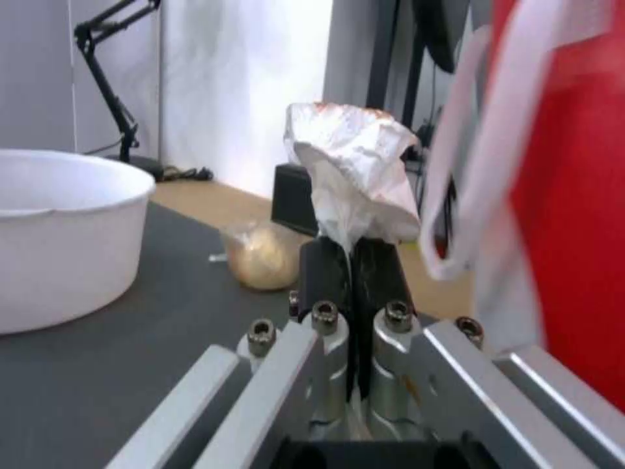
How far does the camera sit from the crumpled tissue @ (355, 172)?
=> Roughly 110 mm.
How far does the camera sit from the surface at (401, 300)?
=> Roughly 100 mm.
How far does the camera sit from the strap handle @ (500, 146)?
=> Roughly 142 mm.
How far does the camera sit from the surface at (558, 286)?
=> Roughly 135 mm.
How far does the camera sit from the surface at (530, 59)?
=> Roughly 132 mm.
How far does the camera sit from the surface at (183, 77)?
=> Roughly 952 mm.
